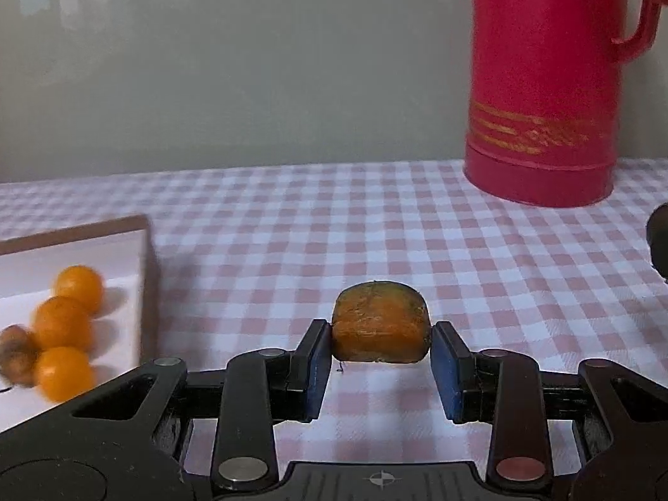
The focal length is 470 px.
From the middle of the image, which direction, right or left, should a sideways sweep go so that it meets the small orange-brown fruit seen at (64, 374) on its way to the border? left
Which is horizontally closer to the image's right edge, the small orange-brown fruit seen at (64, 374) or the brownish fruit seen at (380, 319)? the brownish fruit
